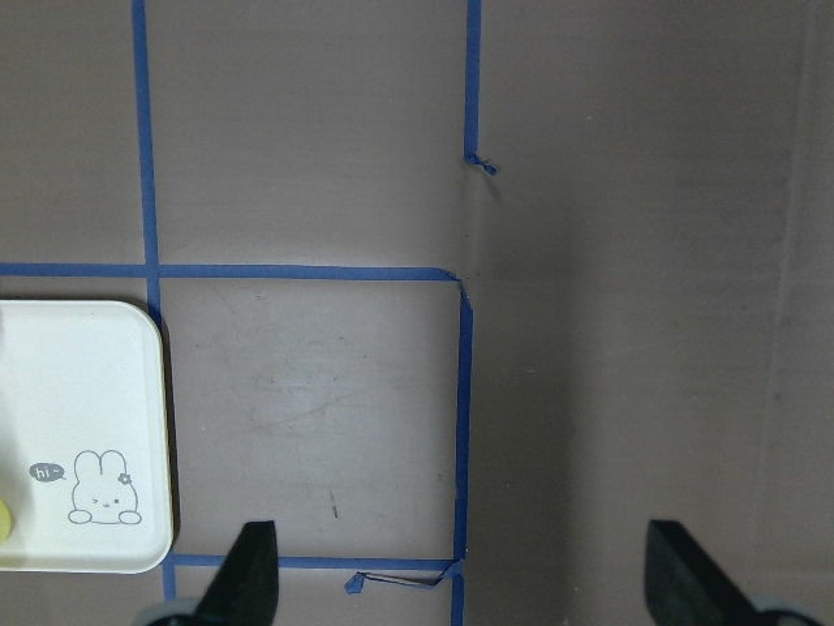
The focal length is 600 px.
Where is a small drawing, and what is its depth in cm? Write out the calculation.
Pixel: (106, 498)
Endpoints: (104, 451), (104, 523)
Size in the image = 523 - 451 = 72 px
Actual size ~ 6.1 cm
Distance = focal length * actual size / size in the image = 600 * 6.1 / 72 = 50.8 cm
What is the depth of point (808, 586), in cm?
49.9
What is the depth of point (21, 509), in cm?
49.1
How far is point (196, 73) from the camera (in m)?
0.438
